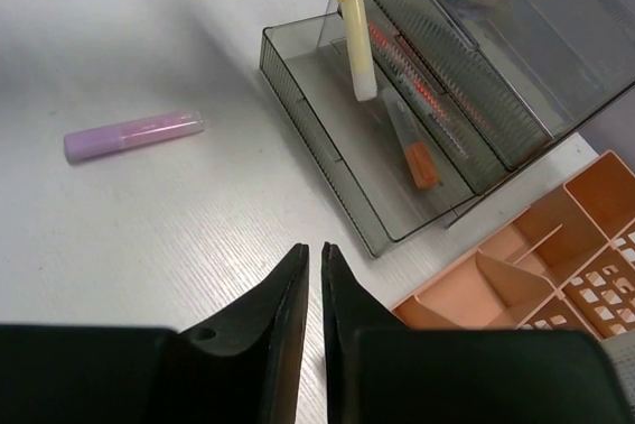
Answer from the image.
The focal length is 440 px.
After a vertical flip (top swapped with bottom), which half of the image would the orange-tipped pen @ (414, 155) be in, left or right?
right
Would a gripper entering from the right border of the photo reach the orange-tipped pen @ (414, 155) sooner than one entering from the left border?
yes
